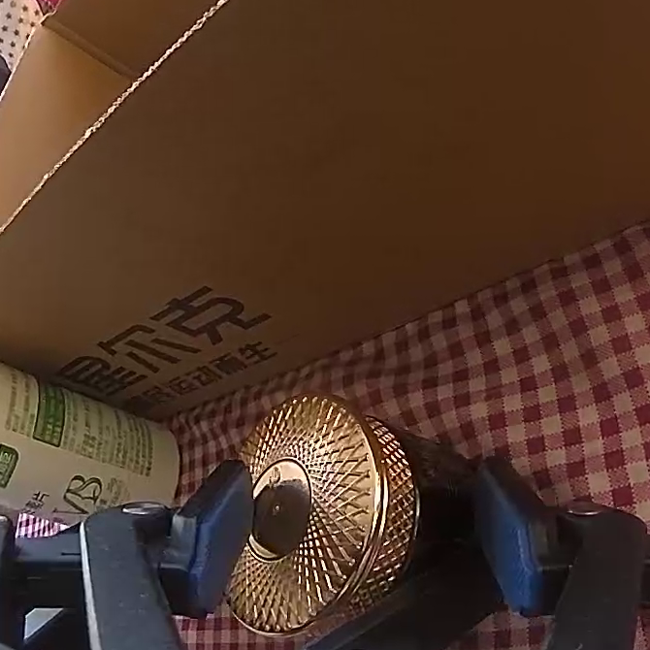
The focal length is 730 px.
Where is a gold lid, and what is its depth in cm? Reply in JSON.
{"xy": [333, 493], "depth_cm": 13.1}
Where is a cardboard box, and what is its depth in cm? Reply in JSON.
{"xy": [263, 143], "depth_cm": 14.0}
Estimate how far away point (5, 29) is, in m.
1.170
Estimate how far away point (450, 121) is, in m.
0.135
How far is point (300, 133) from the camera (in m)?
0.138
